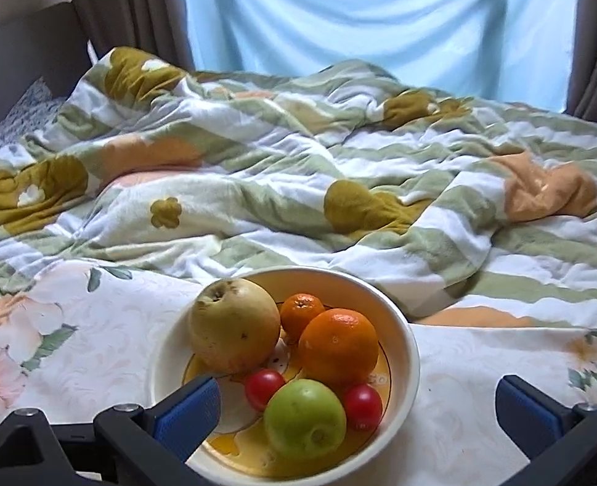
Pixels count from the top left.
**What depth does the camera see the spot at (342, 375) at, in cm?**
30.0 cm

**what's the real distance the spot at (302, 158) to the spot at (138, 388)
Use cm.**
62.5 cm

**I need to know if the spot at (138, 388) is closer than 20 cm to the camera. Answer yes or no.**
no

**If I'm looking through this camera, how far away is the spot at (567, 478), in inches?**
2.3 in

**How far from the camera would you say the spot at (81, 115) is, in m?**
1.081 m

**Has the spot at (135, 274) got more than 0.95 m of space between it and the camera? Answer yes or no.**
no

